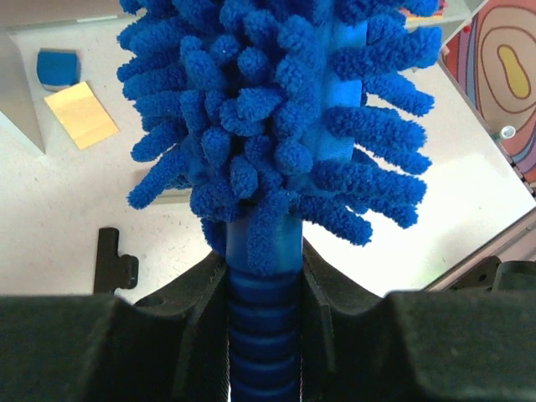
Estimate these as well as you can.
[request] How much does the small yellow block at (79, 110) measure along its longest side?
[reply] Roughly 7.6 centimeters.
[request] Does the small yellow block at (79, 110) fit in 8.7 centimeters of space side to side?
[reply] Yep.
